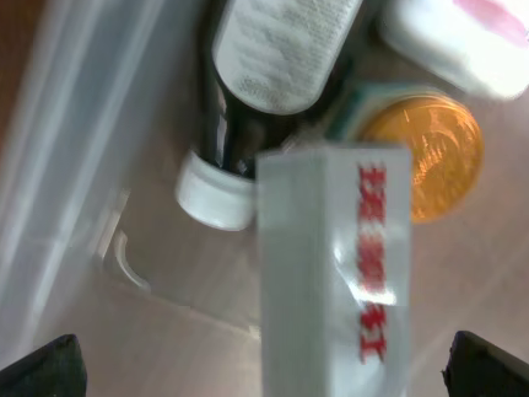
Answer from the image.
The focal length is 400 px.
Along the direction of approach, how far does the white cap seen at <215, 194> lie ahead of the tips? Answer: 2.3 in.
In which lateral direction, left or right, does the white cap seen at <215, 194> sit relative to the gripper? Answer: Left.
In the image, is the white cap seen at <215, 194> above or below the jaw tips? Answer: Above.
